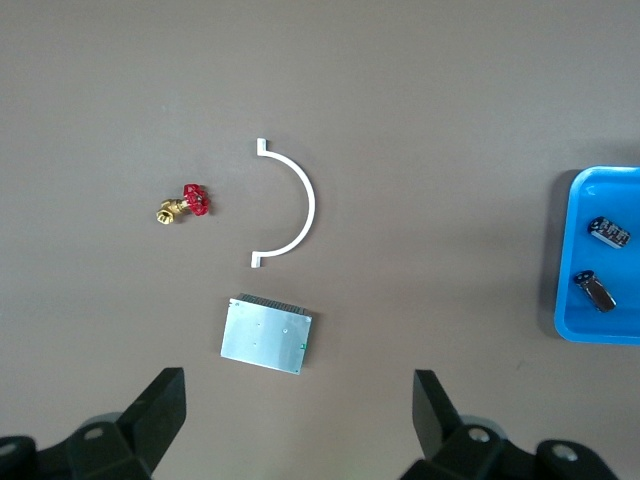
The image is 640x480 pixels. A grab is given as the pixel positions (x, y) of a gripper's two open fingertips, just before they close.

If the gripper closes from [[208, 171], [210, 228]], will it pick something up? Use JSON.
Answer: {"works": false, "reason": "slips"}

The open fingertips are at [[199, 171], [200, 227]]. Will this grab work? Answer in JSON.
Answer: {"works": true}

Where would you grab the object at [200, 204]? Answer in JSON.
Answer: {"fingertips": [[188, 177], [210, 220]]}

